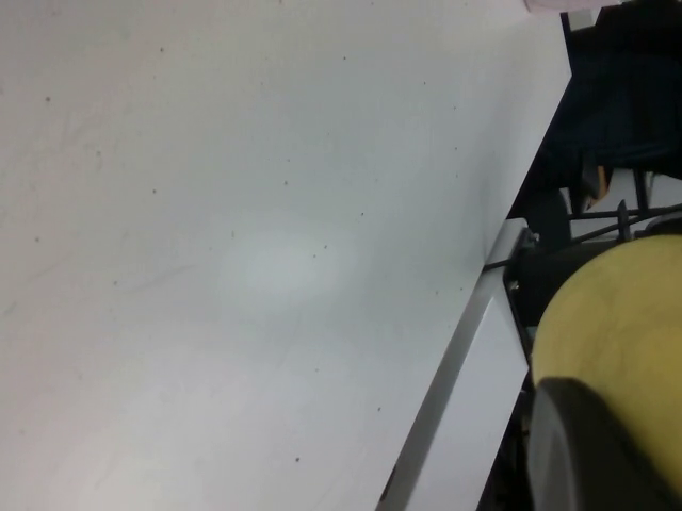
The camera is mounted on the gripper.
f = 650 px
Relative to the camera, the spot at <169, 493> sits at a depth of 0.23m.
The depth of the spot at <119, 185> is 0.23m.
In the comparison between the spot at <156, 461> and the spot at <286, 375>, the closer to the camera is the spot at <156, 461>.
As for the spot at <33, 461> and the spot at <152, 424>, the farther away is the spot at <152, 424>.
Looking through the camera, the spot at <131, 492> is about 0.22m away.
distance from the spot at <156, 461> to the spot at <119, 185> is roughly 0.10m
